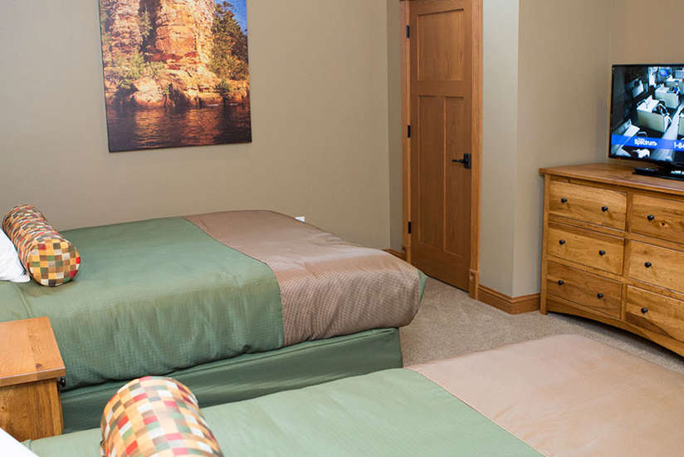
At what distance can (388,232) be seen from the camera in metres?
5.69

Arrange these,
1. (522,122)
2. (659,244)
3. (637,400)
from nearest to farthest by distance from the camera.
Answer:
(637,400) < (659,244) < (522,122)

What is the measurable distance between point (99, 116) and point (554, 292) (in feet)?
10.3

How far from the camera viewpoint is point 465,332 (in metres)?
4.12

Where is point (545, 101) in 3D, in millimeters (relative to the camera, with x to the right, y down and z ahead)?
(1245, -773, 4227)

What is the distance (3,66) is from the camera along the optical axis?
4.29 m

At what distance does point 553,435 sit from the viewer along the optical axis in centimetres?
156

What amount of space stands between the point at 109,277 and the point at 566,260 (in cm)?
264

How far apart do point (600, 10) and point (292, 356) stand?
292 cm

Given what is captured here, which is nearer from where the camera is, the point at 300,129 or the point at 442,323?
the point at 442,323

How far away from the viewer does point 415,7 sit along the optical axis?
504cm

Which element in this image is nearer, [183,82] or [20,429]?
[20,429]

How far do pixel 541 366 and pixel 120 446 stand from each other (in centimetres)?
117

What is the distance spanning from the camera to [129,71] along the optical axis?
181 inches

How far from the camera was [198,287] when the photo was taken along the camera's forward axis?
283cm

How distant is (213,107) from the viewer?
4891 millimetres

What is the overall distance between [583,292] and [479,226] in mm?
834

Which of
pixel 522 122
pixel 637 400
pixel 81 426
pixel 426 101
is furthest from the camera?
pixel 426 101

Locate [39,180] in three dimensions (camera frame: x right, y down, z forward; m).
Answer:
(-1.95, -0.31, 4.46)

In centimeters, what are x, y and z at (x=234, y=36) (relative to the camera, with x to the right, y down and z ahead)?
(-76, -136, 488)

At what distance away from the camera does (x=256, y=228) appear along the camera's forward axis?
3809mm

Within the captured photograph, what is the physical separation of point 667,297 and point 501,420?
228 cm

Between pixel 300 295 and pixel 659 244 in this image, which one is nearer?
pixel 300 295
